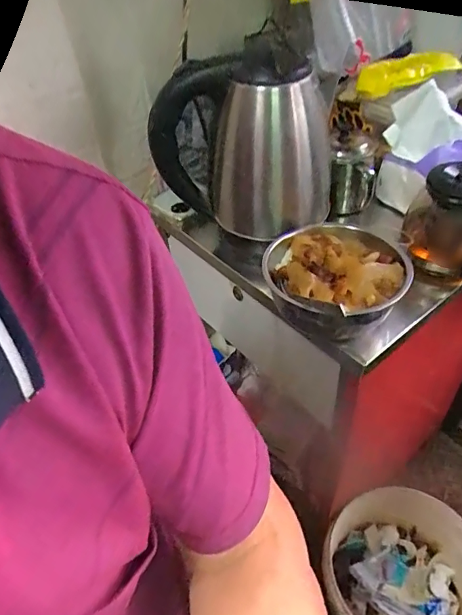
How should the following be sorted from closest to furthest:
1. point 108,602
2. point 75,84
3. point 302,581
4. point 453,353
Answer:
point 108,602
point 302,581
point 75,84
point 453,353

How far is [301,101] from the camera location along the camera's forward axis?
1.829 feet

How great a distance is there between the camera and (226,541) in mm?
306

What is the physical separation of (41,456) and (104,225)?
0.352 ft

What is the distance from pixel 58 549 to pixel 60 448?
0.163 ft

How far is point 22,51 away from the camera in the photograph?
57.3 centimetres

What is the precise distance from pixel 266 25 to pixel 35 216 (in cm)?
64.6

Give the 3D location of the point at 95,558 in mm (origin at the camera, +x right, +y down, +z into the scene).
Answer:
(-68, 127, 236)

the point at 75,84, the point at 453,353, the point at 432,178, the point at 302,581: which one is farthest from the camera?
the point at 453,353

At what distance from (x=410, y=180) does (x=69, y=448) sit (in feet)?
1.976

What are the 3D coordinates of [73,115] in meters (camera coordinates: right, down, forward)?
(-0.210, -0.257, 0.625)

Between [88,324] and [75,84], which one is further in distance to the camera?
[75,84]

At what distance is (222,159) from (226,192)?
43 millimetres

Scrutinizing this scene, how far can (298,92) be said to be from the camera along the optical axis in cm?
54.7

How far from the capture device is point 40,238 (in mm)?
204

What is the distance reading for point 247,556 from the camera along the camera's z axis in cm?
30.7

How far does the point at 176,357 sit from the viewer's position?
0.843ft

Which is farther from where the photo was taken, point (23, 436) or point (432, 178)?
point (432, 178)

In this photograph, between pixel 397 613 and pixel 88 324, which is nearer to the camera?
pixel 88 324

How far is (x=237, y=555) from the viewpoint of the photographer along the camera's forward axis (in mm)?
309

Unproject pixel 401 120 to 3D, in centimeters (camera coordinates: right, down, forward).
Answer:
(24.0, -26.4, 65.9)

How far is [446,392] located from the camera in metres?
1.067

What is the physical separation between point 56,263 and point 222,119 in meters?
0.415
